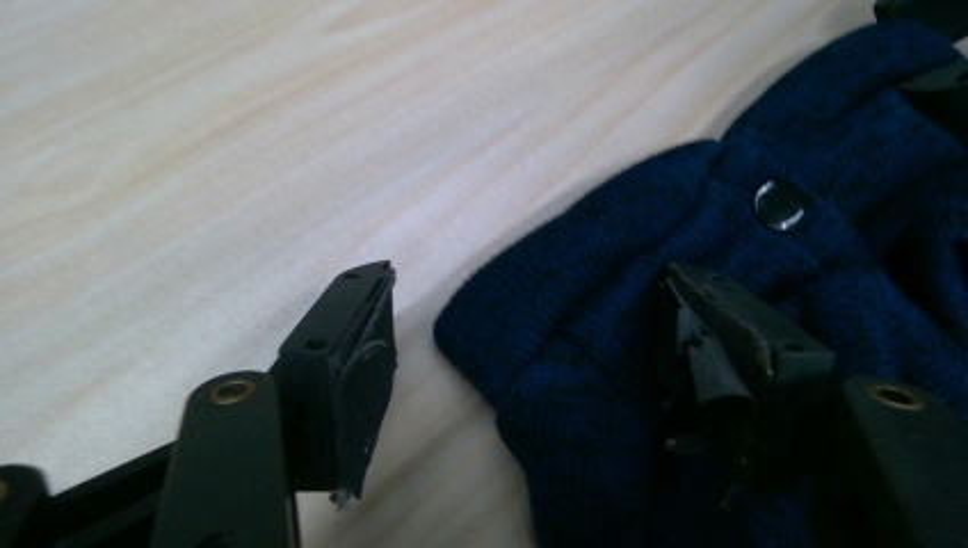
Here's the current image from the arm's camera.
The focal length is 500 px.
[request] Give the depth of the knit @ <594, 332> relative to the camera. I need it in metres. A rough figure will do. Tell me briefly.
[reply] From the lens, the knit @ <594, 332> is about 0.09 metres away.
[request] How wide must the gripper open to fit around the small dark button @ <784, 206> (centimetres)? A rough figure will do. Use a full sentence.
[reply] To fit around the small dark button @ <784, 206>, the fingers should spread 1 centimetre.
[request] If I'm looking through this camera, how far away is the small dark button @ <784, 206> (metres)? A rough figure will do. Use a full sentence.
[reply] Seen from the camera, the small dark button @ <784, 206> lies at a depth of 0.10 metres.
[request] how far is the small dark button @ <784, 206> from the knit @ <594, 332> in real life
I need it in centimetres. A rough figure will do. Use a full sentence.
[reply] The vector from the knit @ <594, 332> to the small dark button @ <784, 206> has a length of 5 centimetres.
